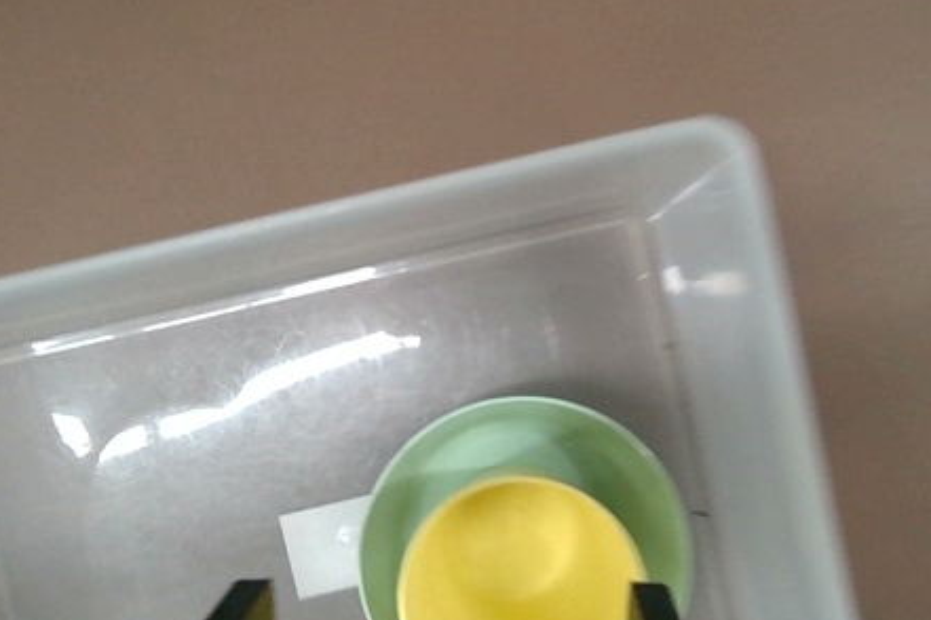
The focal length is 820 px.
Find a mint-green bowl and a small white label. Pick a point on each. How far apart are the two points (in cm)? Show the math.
Mint-green bowl: at (552, 437), depth ≈ 30.3 cm
Small white label: at (321, 536), depth ≈ 33.3 cm
Difference in the image plane ≈ 10.2 cm
Depth difference = 33.3 - 30.3 = 3.0 cm
Total distance = √(difference in the image plane² + depth difference²) = √(10.2² + 3.0²) = 10.6 cm
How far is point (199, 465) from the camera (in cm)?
33.0
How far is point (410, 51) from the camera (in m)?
0.330
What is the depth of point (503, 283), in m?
0.332
